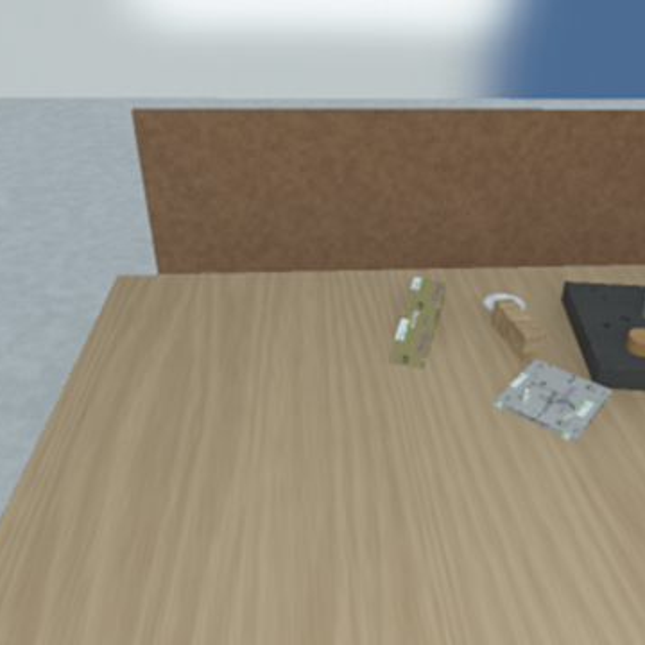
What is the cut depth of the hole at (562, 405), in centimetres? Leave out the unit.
0.7
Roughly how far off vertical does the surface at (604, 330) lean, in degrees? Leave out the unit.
90
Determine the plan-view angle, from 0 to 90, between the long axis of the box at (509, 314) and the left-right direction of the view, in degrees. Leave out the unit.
78
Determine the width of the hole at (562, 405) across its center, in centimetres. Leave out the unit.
2.8
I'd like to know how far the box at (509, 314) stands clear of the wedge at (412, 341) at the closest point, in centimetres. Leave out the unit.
7.1
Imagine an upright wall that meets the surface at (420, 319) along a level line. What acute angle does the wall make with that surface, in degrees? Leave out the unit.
78
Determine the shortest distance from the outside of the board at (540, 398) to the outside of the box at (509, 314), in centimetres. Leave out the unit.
0.7
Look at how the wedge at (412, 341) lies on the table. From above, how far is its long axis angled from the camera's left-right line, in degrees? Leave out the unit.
72
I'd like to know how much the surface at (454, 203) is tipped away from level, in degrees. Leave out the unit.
90
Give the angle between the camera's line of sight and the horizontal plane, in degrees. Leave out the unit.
33
